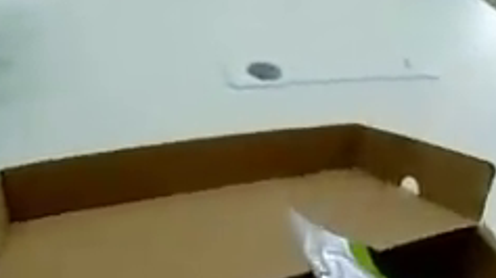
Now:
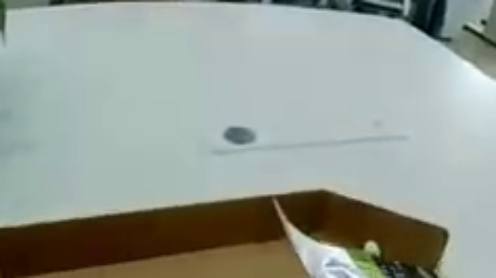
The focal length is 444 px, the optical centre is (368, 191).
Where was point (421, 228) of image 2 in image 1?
[466, 163]
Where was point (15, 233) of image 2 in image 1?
[25, 172]
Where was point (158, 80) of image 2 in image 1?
[177, 17]
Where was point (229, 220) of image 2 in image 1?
[256, 154]
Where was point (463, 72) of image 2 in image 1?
[490, 18]
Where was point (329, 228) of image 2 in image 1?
[364, 163]
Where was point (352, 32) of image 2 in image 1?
out of view
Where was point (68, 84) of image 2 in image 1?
[82, 24]
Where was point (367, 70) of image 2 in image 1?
[393, 10]
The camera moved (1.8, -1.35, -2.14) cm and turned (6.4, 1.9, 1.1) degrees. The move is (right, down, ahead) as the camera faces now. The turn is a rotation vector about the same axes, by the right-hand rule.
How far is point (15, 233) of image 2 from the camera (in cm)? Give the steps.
Match in image 1: (25, 172)
Lens distortion: too large to triangulate
Depth ≈ 25.3 cm
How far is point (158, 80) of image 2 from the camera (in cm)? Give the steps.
Match in image 1: (177, 17)
Lens distortion: too large to triangulate
Depth ≈ 58.5 cm
